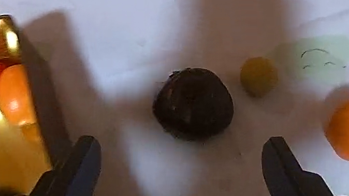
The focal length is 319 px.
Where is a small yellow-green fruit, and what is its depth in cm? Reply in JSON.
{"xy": [258, 75], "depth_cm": 19.6}
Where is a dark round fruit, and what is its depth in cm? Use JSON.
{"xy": [193, 104], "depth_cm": 18.0}
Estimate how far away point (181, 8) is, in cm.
25.1
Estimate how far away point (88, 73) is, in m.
0.221
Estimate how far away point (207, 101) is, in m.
0.182
